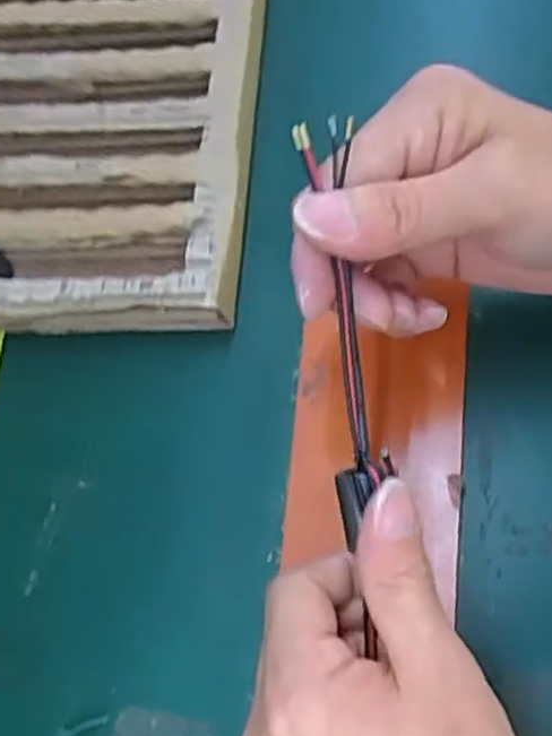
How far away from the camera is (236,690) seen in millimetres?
315

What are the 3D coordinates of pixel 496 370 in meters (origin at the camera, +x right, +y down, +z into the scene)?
(0.098, 0.001, 0.346)

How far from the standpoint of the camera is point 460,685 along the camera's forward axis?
22.6 cm

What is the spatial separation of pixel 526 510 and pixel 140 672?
0.172 meters

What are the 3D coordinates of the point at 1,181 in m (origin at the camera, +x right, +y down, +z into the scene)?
(-0.126, -0.085, 0.405)

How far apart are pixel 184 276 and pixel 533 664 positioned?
0.725 ft

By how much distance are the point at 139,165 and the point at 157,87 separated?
0.168ft

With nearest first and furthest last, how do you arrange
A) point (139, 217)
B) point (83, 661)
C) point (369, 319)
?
point (369, 319)
point (83, 661)
point (139, 217)

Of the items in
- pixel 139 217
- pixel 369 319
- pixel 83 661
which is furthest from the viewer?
pixel 139 217

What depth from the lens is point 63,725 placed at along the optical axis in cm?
32.5

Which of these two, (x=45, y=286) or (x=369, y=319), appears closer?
(x=369, y=319)

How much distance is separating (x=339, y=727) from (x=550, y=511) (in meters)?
0.147

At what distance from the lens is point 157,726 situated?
0.316 meters

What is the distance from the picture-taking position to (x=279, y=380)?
1.192 feet

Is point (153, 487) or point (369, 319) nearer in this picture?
point (369, 319)

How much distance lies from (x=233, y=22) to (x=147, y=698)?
1.062 ft

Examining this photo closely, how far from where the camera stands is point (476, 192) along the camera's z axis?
0.822 feet

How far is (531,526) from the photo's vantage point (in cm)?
31.5

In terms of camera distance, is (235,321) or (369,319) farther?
(235,321)

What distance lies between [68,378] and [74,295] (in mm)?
38

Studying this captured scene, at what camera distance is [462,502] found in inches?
12.56

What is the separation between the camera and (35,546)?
1.174 feet

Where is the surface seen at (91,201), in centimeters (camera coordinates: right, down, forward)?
(-8.8, -7.9, 41.4)
